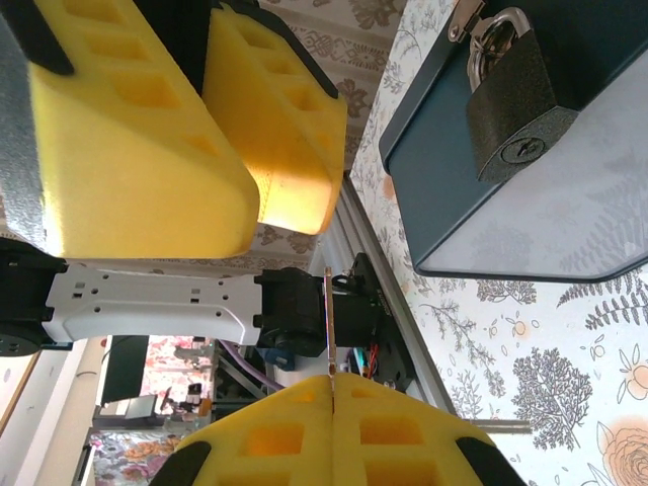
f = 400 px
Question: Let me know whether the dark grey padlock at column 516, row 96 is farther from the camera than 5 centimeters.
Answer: yes

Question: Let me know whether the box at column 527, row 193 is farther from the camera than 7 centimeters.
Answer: yes

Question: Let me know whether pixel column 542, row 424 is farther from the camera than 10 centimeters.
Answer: yes

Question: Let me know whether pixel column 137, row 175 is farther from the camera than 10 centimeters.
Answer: no

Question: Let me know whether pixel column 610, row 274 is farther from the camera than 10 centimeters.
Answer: yes

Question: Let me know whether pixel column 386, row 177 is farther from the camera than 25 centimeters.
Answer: yes

